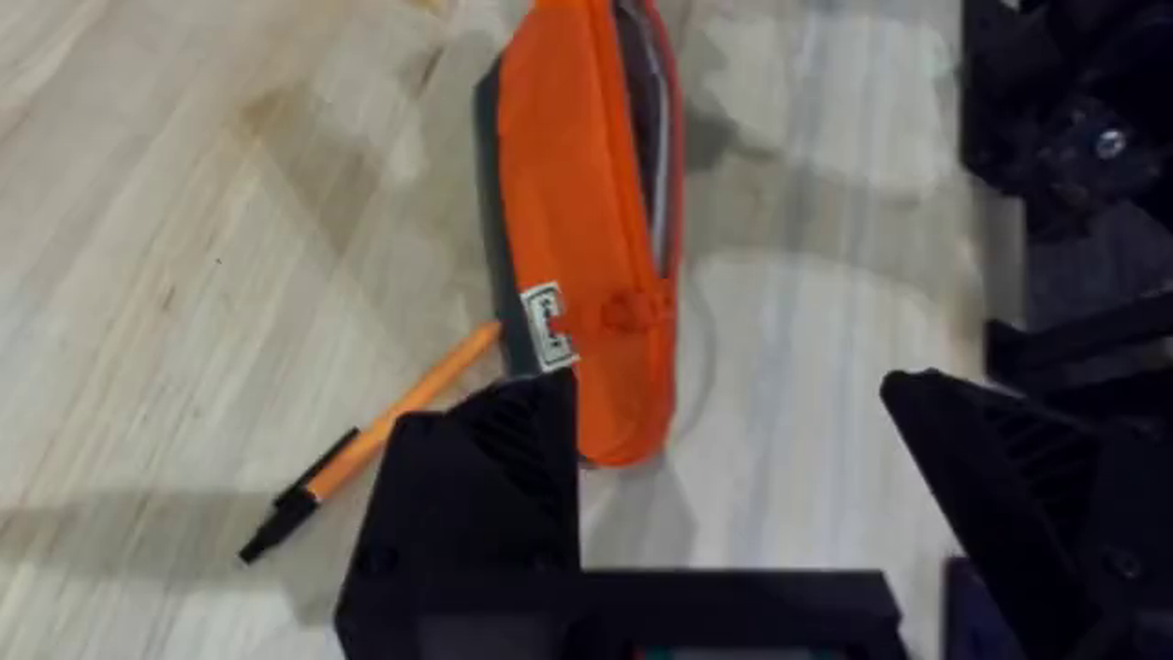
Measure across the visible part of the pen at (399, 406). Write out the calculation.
Actual size ≈ 14.2 cm
Opposite edges: (239, 557), (491, 321)
Apparent size = √((491 - 239)² + (557 - 321)²) = 345 px
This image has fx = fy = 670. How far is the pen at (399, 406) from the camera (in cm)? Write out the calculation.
Distance from the camera = focal length · actual size / apparent size = 670 · 14.2 / 345 = 27.6 cm
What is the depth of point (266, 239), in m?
0.298
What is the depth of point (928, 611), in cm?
38.3
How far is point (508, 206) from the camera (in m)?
0.309
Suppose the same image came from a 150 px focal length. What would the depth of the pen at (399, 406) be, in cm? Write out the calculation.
Distance from the camera = focal length · actual size / apparent size = 150 · 14.2 / 345 = 6.2 cm
